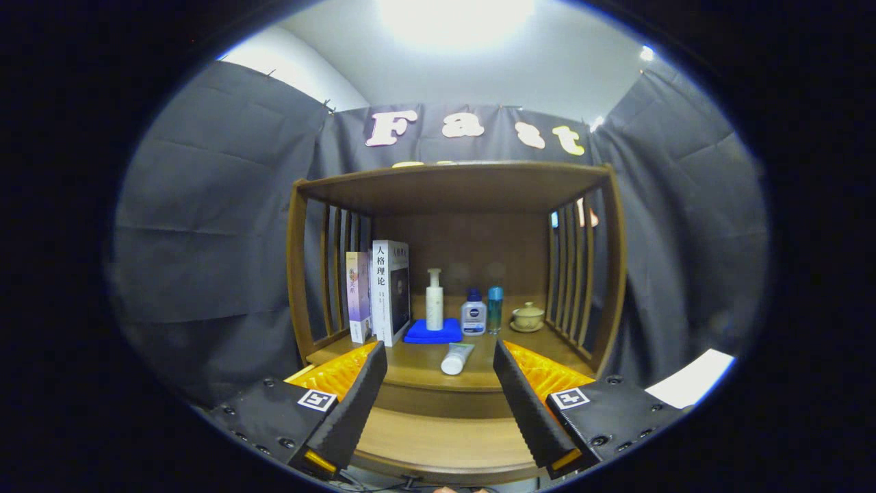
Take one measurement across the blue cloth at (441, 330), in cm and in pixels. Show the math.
Real size ≈ 12.4 cm
Edges: (407, 332), (461, 329)
Size in the image = √((461 - 407)² + (332 - 329)²) = 54 px
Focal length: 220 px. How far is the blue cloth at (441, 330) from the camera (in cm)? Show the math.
Distance = focal length × real size / size in the image = 220 × 12.4 / 54 = 50.5 cm
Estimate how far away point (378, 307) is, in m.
0.445
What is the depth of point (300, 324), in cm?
33.8
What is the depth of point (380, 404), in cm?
35.1
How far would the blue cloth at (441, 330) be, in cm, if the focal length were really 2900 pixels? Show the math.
Distance = focal length × real size / size in the image = 2900 × 12.4 / 54 = 665.9 cm
